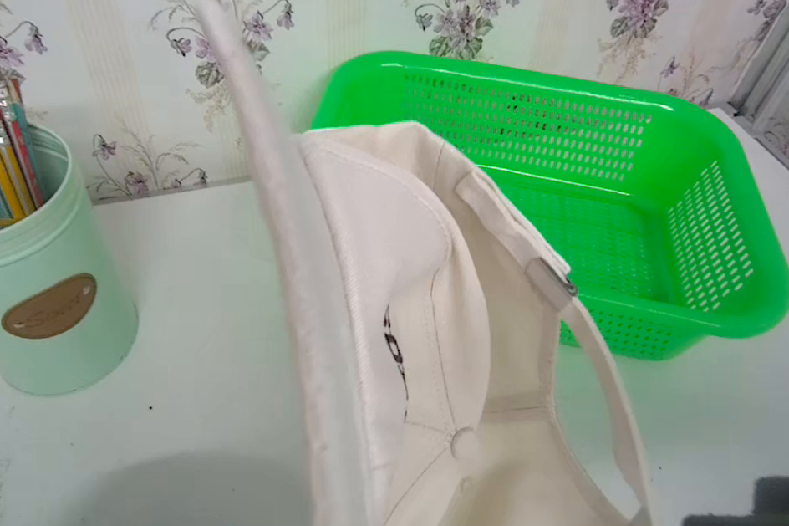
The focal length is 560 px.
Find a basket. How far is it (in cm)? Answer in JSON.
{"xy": [618, 167], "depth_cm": 57.9}
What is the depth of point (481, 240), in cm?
23.2
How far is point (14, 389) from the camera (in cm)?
42.1
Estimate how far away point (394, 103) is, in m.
0.575
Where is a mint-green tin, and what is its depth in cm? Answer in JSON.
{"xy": [27, 283], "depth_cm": 33.9}
